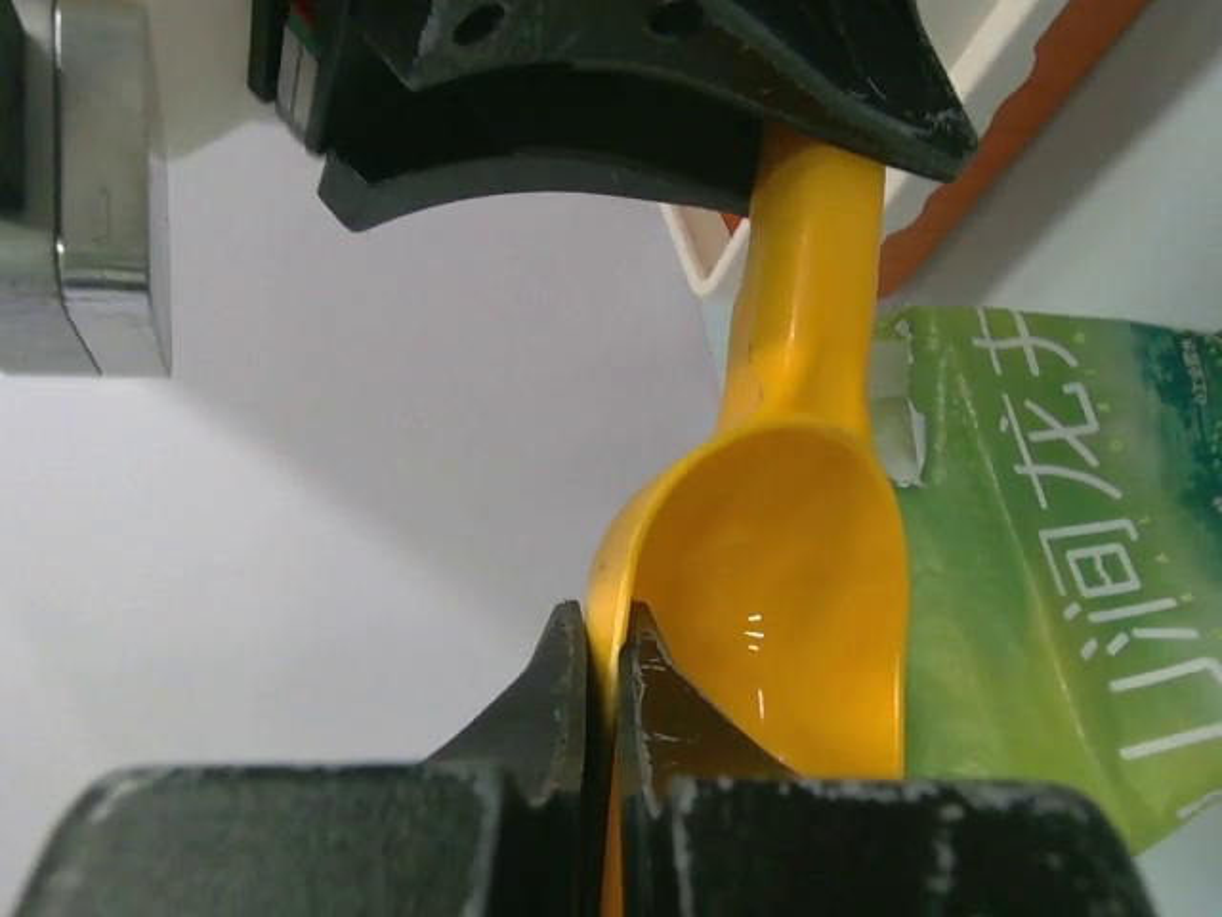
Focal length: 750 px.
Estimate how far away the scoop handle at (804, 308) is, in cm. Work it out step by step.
Physical size ≈ 5.6 cm
Edge pixels: (795, 412), (820, 144)
Size in pixels = √((820 − 795)² + (412 − 144)²) = 269 px
Distance = focal length × physical size ÷ size in pixels = 750 × 5.6 ÷ 269 = 15.6 cm
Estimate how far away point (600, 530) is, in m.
0.711
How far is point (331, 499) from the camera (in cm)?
63.2
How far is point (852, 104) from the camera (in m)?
0.146
